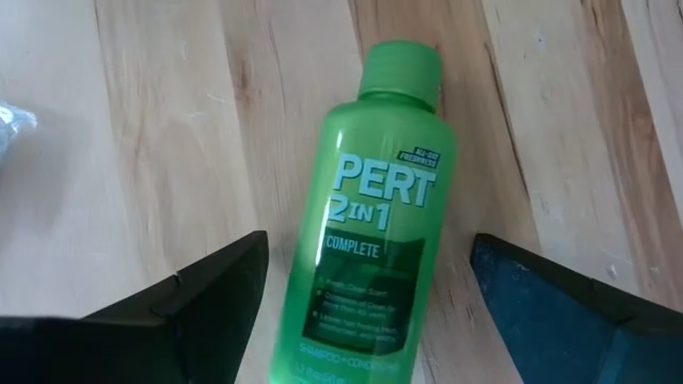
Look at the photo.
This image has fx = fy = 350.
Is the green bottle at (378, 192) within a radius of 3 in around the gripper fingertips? Yes
